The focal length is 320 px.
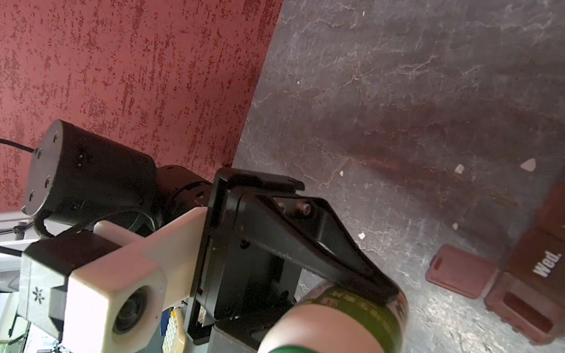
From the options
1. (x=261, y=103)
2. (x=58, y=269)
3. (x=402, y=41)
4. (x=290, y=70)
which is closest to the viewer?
(x=58, y=269)

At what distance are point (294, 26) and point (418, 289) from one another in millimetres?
445

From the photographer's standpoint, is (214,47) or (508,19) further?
(214,47)

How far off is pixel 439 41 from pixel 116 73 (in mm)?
541

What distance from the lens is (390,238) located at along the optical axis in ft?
1.024

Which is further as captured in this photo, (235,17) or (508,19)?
(235,17)

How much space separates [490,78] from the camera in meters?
0.265

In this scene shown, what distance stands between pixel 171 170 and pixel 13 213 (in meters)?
0.203

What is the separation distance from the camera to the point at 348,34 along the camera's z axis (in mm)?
434

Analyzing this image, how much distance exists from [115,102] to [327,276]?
61.6 cm

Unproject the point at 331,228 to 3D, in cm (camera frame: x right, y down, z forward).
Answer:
(2.7, 2.8, 18.1)

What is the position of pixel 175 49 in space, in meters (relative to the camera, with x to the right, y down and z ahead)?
(-0.203, -0.221, 0.639)

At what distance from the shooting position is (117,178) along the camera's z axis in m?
0.203

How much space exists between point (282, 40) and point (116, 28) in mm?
289

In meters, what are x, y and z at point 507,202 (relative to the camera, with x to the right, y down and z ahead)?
(0.161, 0.018, 0.234)

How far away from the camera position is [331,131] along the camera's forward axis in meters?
0.428

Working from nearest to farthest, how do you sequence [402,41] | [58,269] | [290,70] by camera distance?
[58,269], [402,41], [290,70]

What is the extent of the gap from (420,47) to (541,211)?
192 mm

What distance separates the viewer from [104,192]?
0.199 m

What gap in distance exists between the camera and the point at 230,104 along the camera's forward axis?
2.361 feet

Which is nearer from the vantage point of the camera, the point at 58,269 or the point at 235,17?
the point at 58,269

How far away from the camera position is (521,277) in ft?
0.644

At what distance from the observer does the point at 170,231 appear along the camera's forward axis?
0.156m
